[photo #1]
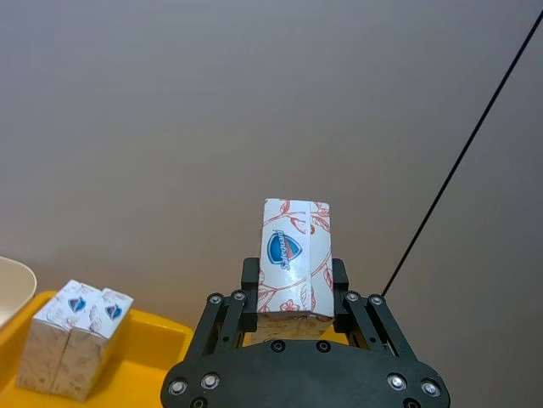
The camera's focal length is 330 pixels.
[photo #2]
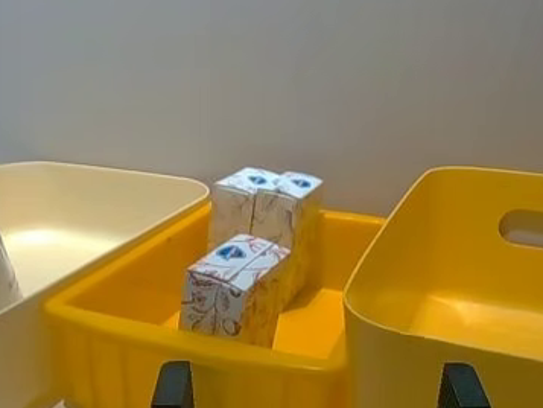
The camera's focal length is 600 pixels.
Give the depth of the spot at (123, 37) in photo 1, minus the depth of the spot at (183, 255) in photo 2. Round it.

-18 cm.

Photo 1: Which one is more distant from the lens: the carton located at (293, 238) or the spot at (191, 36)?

The spot at (191, 36).

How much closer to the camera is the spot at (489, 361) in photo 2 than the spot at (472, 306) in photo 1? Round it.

20 cm.

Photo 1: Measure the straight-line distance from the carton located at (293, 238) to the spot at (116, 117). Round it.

About 25 cm.

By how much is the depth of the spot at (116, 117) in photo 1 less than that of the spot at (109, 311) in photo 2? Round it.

6 cm.

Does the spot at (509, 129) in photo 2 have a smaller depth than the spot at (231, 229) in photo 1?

No.

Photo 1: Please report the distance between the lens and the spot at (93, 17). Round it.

About 29 cm.

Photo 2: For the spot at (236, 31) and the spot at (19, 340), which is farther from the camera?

The spot at (236, 31).

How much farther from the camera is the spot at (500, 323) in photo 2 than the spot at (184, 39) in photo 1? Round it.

18 cm.

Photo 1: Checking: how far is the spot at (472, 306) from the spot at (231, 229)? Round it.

About 31 cm.

